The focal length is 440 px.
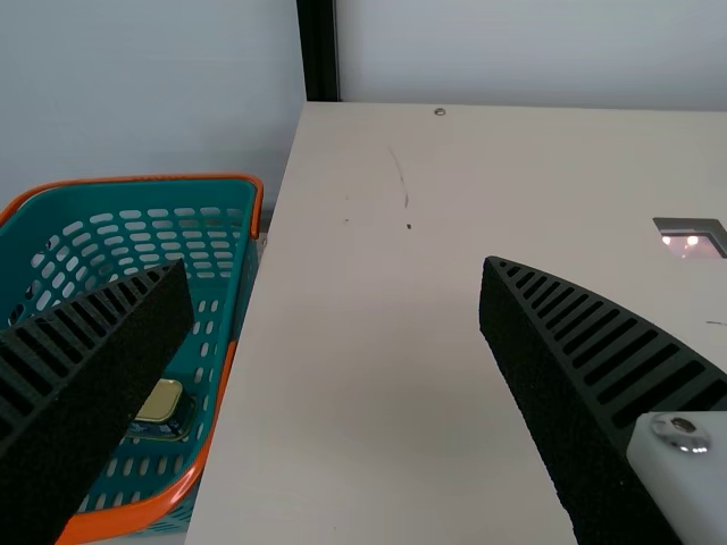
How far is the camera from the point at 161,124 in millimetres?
626

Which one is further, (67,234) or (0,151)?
(0,151)

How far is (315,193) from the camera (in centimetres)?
43.9

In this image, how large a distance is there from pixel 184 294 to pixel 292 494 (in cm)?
18.9

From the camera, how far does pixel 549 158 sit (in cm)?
48.0

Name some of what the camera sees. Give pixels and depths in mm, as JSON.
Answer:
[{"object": "basket", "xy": [241, 290], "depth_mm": 395}, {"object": "can", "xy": [163, 410], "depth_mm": 462}]

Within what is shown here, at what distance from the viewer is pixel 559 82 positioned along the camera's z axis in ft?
1.881

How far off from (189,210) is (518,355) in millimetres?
522

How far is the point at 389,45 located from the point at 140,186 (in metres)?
0.346

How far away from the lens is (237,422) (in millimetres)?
293

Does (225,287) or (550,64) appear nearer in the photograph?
(550,64)

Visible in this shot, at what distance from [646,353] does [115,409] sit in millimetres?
108

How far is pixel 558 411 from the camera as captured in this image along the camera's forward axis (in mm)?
86

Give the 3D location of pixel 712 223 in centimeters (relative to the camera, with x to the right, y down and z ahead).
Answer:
(33.1, -4.0, 41.6)

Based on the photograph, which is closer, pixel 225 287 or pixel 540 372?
pixel 540 372

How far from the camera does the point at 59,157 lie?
66.9 centimetres

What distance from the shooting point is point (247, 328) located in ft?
1.113

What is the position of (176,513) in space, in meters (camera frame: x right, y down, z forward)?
(-0.131, 0.174, 0.307)
